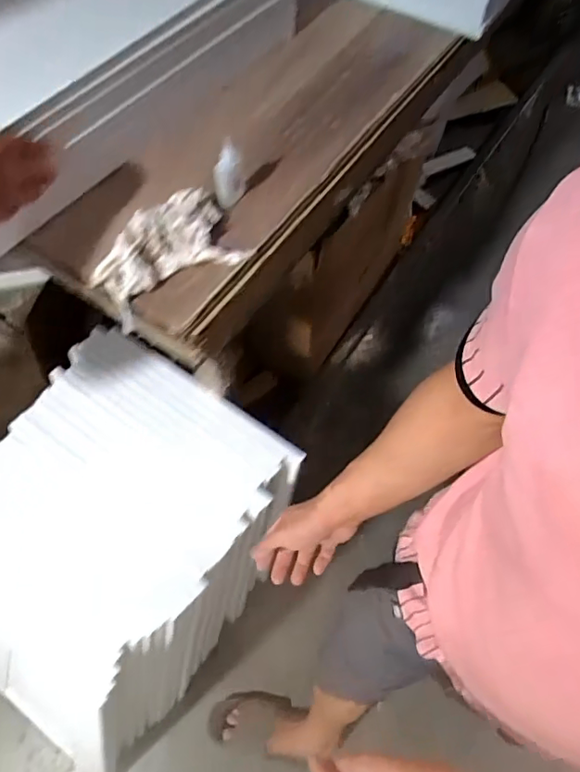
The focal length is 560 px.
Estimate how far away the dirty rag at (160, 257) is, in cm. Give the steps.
Endpoints: (90, 288), (219, 206)
Physical span ≈ 19.0 cm
Span in the image = √((219 - 90)² + (288 - 206)²) = 153 px
Distance from the camera = focal length · physical span / span in the image = 560 · 19.0 / 153 = 69.5 cm
